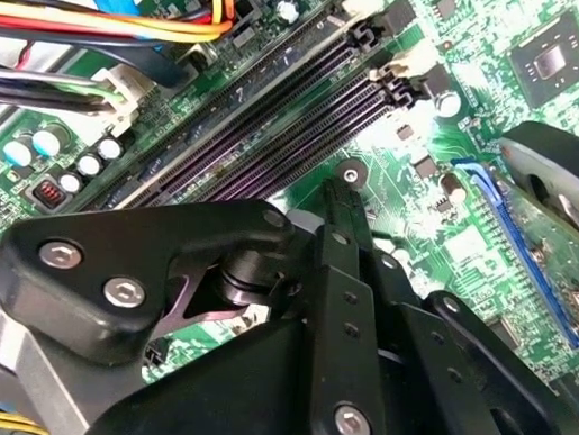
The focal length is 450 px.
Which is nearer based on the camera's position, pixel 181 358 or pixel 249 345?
pixel 249 345

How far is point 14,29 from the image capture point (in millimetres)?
80

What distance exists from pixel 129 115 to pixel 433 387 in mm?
101

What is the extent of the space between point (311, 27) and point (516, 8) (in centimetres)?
6.4

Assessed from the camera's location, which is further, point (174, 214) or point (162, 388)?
point (174, 214)

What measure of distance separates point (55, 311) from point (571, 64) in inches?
6.22

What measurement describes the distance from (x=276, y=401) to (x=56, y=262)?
0.04 meters

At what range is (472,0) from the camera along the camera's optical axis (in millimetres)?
131

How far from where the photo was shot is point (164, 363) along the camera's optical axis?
0.19 meters

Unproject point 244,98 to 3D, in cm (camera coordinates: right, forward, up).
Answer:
(-1.1, 11.2, 3.0)

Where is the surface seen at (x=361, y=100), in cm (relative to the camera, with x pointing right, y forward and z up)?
(2.2, 13.7, 3.6)

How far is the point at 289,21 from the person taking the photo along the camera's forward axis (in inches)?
4.77

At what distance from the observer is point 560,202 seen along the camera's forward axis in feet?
0.36

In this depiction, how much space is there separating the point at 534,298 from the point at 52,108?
187 millimetres

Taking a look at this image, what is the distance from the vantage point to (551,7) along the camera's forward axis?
133mm

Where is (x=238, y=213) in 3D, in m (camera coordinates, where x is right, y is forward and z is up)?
(-0.012, 0.111, 0.001)

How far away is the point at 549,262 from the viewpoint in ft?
0.45

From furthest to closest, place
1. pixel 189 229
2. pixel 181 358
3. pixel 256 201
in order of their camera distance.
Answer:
pixel 181 358 → pixel 256 201 → pixel 189 229

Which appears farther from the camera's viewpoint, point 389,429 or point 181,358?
point 181,358

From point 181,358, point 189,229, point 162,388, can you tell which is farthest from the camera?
point 181,358

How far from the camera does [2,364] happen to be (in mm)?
76

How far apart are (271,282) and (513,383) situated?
2.41 inches

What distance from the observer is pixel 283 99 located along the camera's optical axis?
136 mm
